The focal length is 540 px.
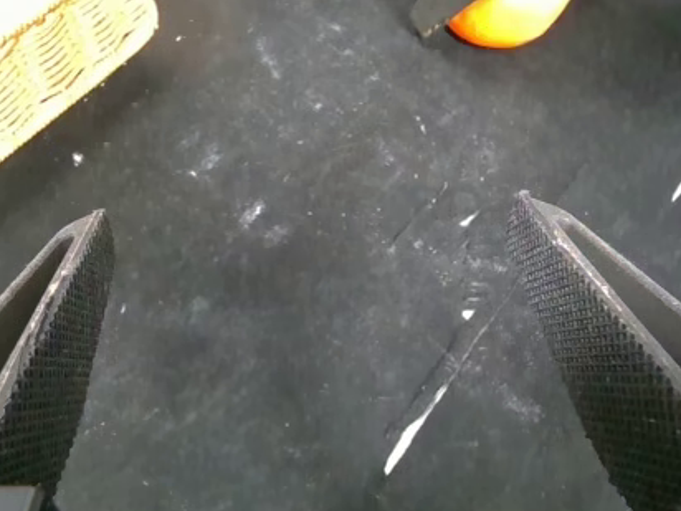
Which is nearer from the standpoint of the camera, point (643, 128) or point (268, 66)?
point (268, 66)

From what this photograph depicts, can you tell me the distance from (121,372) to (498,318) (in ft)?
0.572

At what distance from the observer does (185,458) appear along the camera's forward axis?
0.213 metres

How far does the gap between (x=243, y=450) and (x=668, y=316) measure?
0.568ft

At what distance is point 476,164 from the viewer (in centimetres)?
29.3

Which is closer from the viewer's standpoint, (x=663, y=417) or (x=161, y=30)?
(x=663, y=417)

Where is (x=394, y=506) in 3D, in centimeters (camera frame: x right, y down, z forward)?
(2.1, 10.3, 22.6)

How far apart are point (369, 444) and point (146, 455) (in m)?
0.093

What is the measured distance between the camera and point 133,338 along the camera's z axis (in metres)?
0.223

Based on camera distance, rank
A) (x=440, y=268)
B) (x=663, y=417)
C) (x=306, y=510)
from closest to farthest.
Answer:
1. (x=663, y=417)
2. (x=306, y=510)
3. (x=440, y=268)

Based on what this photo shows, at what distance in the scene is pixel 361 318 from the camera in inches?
9.86

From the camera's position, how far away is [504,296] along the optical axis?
0.271m

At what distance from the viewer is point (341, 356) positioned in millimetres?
242

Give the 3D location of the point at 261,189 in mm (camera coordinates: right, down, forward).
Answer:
(-39, -33, 260)

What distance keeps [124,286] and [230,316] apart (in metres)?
0.049

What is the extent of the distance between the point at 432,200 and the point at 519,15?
0.111 meters

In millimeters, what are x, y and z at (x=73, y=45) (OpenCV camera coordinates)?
(-122, -96, 227)

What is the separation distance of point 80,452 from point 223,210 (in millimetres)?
122

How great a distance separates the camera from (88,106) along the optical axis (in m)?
0.253

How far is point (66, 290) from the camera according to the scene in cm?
9.2

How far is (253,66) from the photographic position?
28.1 centimetres

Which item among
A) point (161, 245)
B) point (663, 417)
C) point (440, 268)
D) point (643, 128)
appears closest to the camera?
point (663, 417)

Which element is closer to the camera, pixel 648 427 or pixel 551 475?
pixel 648 427
